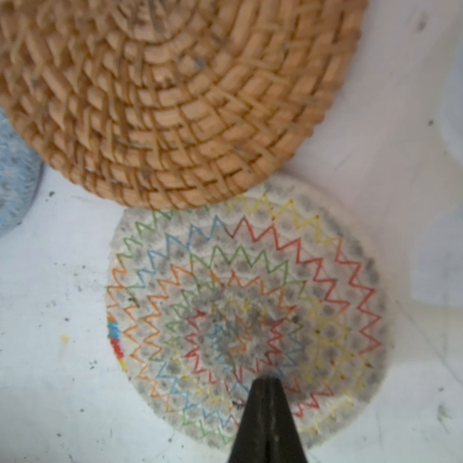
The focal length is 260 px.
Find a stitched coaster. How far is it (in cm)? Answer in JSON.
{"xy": [246, 291], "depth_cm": 8.7}
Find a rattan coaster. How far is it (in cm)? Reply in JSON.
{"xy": [166, 98], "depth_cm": 7.5}
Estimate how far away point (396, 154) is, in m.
0.074
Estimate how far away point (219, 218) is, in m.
0.081
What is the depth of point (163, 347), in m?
0.097
